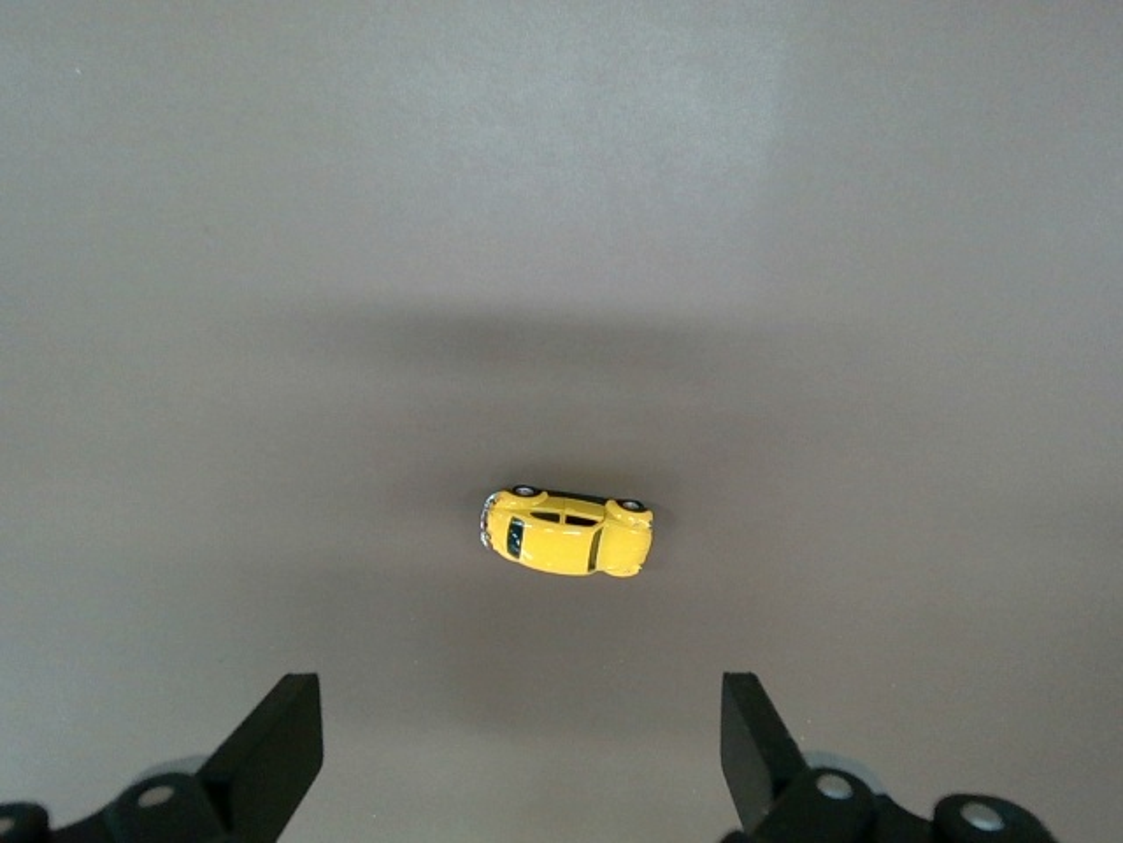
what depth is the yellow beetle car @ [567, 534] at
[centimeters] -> 41.2 centimeters.
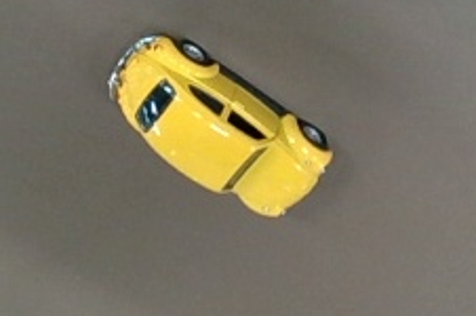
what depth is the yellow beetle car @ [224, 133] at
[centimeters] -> 36.1 centimeters.
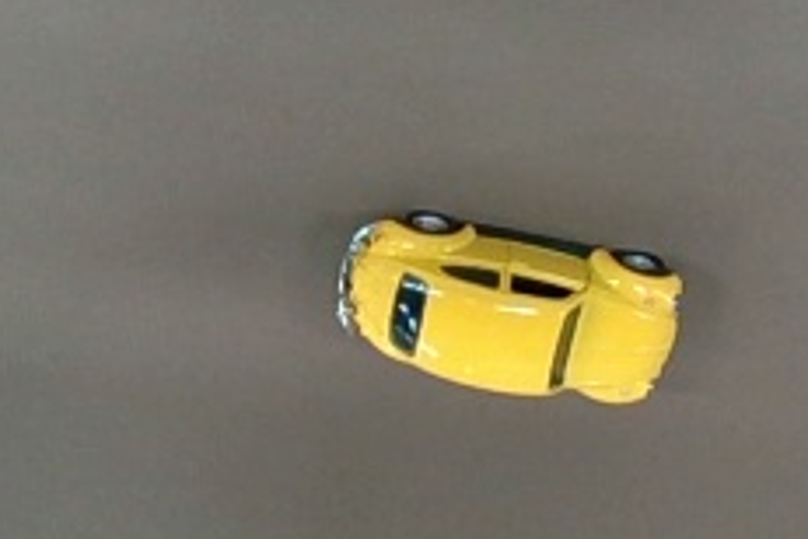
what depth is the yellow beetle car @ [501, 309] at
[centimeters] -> 41.3 centimeters.
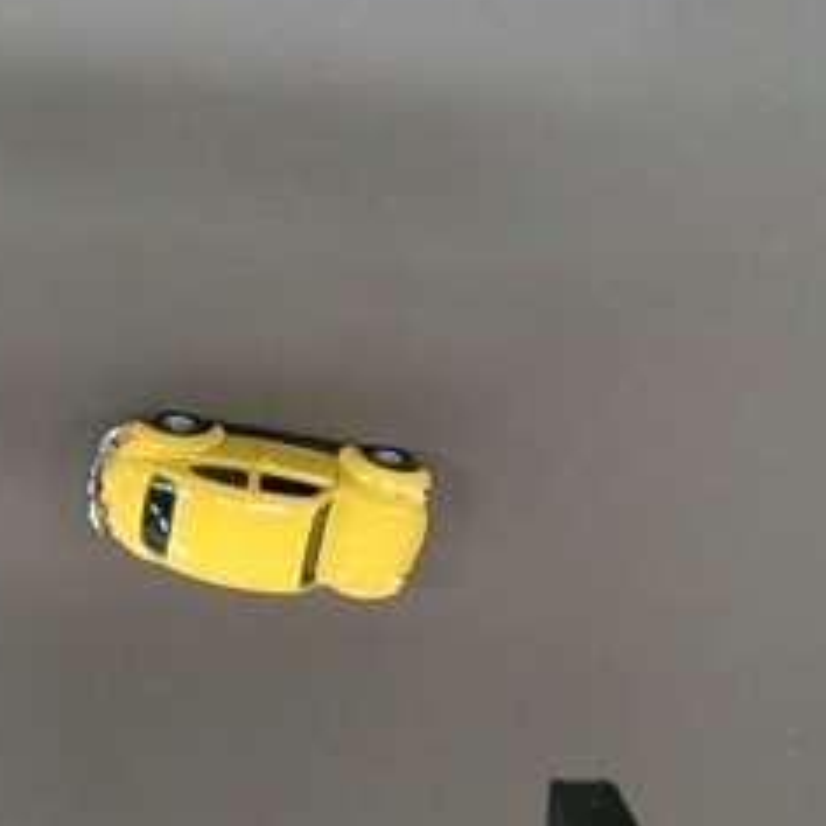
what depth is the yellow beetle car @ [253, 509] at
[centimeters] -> 41.4 centimeters.
